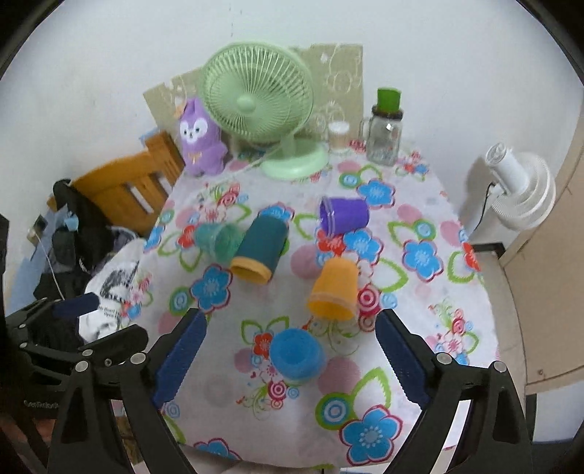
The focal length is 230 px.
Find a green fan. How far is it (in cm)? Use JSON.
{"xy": [256, 88], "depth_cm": 28.7}
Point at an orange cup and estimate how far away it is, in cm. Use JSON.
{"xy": [333, 296], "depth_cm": 26.1}
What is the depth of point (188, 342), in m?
0.091
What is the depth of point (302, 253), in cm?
38.8
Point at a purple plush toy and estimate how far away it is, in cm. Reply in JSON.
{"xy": [203, 148], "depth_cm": 50.7}
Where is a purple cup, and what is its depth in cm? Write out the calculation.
Position in the image: (341, 214)
Edges: (344, 198), (344, 233)
Span in the image = 233 - 198 = 35 px
Physical span: about 5.7 cm
Depth = focal length * physical span / span in the image = 230 * 5.7 / 35 = 37.5 cm
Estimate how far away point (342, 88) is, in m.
0.453
